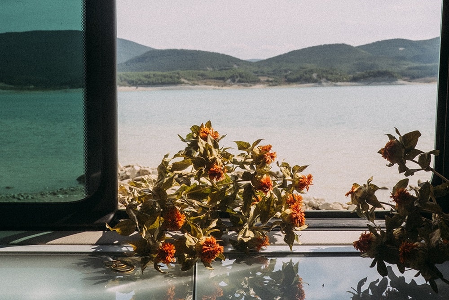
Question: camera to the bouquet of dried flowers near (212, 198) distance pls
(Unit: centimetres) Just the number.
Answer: 85.5

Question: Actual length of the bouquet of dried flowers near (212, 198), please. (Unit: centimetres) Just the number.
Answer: 27.0

